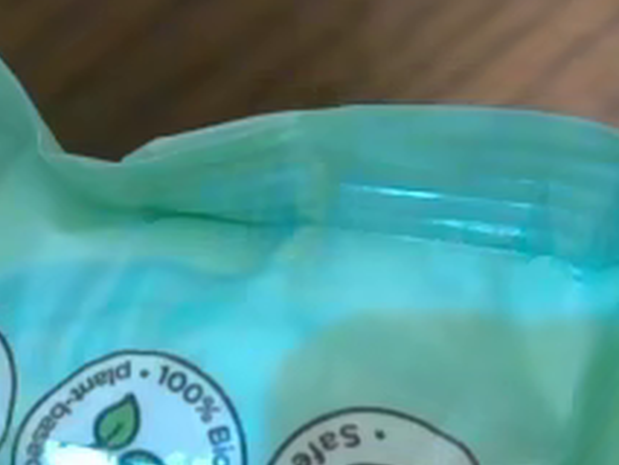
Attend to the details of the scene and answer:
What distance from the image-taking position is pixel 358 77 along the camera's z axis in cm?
10.6

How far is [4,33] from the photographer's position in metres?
0.099

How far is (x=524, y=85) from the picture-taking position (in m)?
0.109

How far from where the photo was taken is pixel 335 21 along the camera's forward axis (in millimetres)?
105

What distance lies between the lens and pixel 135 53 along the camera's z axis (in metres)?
0.102

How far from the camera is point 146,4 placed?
0.101 metres

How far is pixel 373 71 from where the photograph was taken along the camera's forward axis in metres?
0.106
